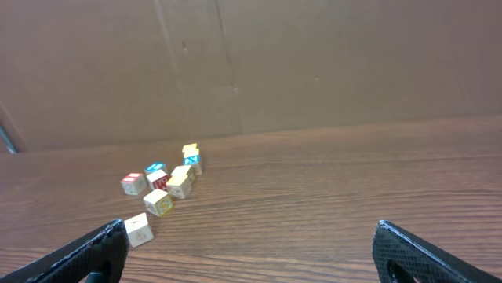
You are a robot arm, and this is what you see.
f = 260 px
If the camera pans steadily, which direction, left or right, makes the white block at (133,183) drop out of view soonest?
right
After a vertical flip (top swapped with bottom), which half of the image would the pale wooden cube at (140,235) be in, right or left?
left
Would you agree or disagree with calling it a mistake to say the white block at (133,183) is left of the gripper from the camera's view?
disagree
